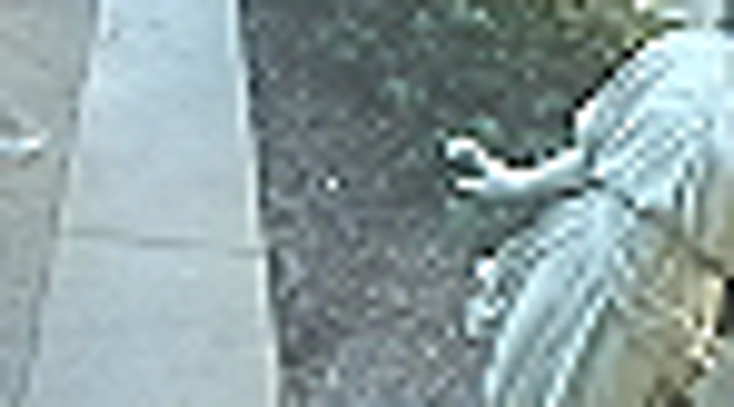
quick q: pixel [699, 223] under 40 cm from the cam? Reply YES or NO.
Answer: NO.
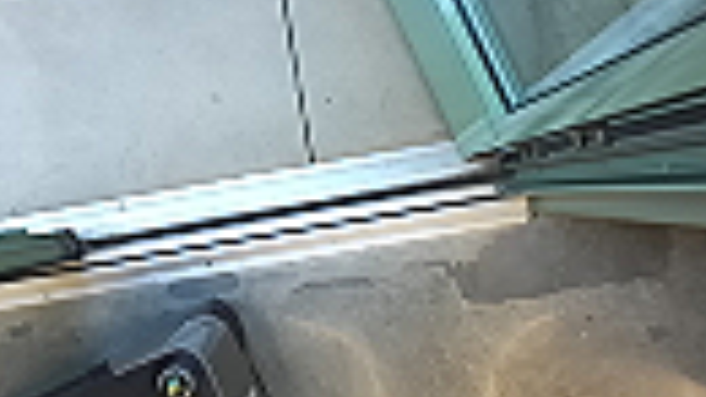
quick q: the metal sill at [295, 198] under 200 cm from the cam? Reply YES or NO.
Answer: YES.
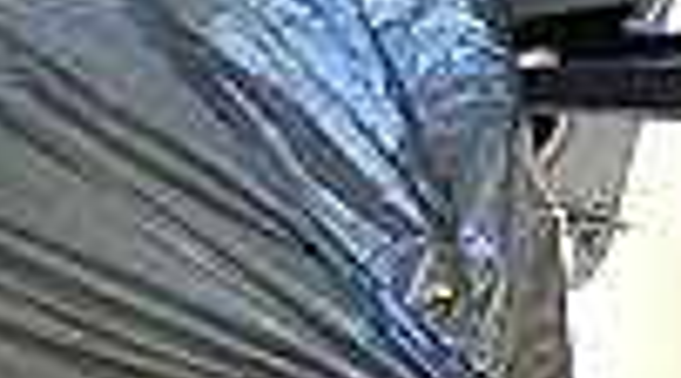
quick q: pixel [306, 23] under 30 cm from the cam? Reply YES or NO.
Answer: YES.
